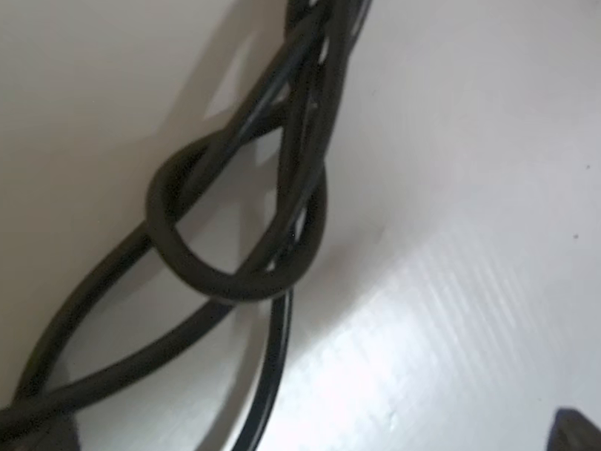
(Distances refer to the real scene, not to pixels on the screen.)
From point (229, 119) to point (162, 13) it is 24 mm.
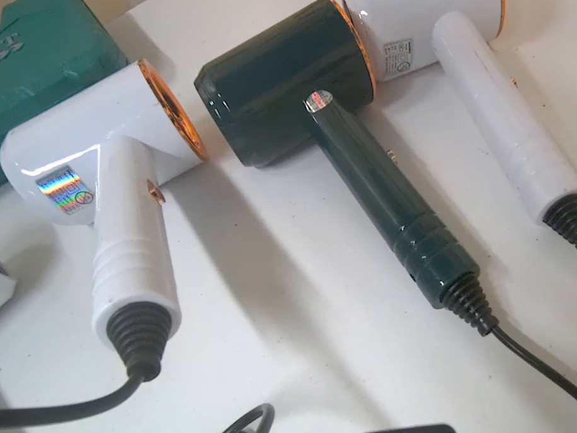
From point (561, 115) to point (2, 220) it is 438 mm.
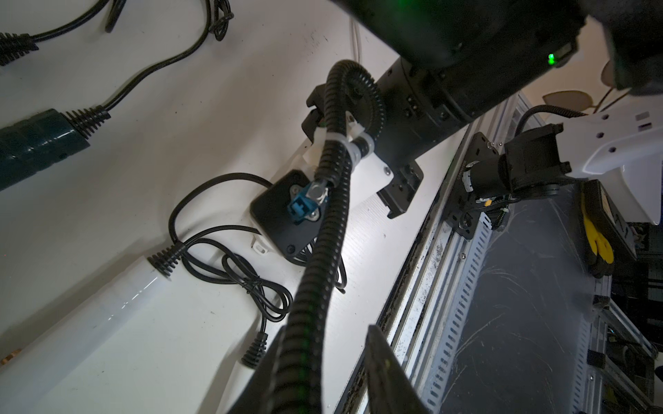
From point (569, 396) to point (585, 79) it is 616 mm.
